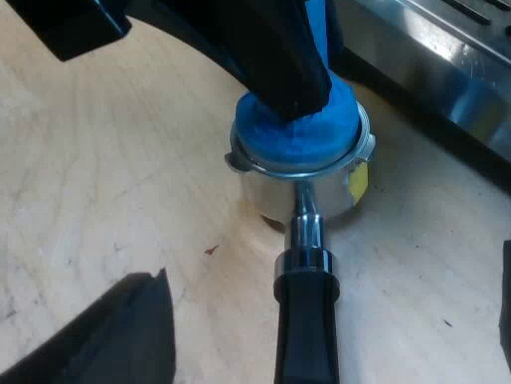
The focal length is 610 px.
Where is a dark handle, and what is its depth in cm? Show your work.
Location: (305, 294)
Endpoints: (278, 331), (335, 331)
Span in pixels = 335 - 278 = 57 px
True span ≈ 2.0 cm
Depth = focal length * true span / span in pixels = 610 * 2.0 / 57 = 21.4 cm
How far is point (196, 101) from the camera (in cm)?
32.5
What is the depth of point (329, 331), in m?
0.219
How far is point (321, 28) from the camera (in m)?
0.217
